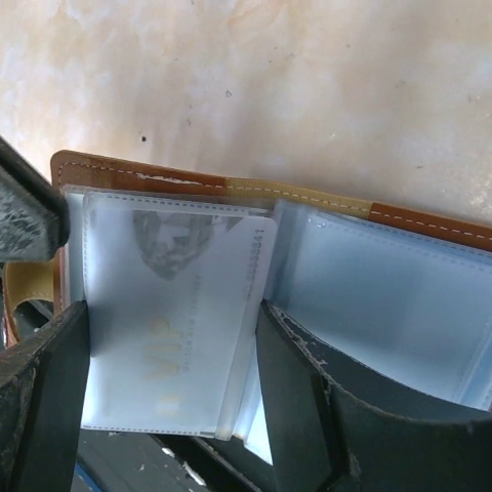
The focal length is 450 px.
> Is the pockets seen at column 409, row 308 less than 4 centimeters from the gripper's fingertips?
no
